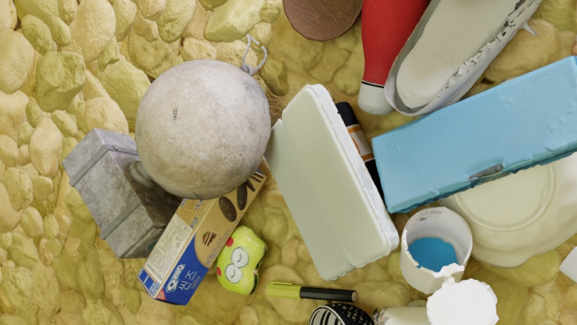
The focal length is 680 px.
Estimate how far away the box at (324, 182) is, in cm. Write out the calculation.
Edges: (288, 103), (365, 266)
True size across the view ≈ 21.2 cm
Size in the image = √((365 − 288)² + (266 − 103)²) = 180 px
Distance = focal length × true size ÷ size in the image = 680 × 21.2 ÷ 180 = 80.1 cm
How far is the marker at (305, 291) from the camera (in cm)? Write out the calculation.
Edges: (266, 288), (356, 296)
True size across the view ≈ 11.7 cm
Size in the image = √((356 − 266)² + (296 − 288)²) = 90 px
Distance = focal length × true size ÷ size in the image = 680 × 11.7 ÷ 90 = 88.4 cm
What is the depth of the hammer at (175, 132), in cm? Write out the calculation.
Edges: (70, 184), (267, 50)
True size across the view ≈ 31.5 cm
Size in the image = √((267 − 70)² + (184 − 50)²) = 238 px
Distance = focal length × true size ÷ size in the image = 680 × 31.5 ÷ 238 = 90.0 cm
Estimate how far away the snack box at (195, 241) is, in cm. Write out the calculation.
Edges: (264, 160), (172, 304)
True size across the view ≈ 22.1 cm
Size in the image = √((264 − 172)² + (304 − 160)²) = 171 px
Distance = focal length × true size ÷ size in the image = 680 × 22.1 ÷ 171 = 87.9 cm
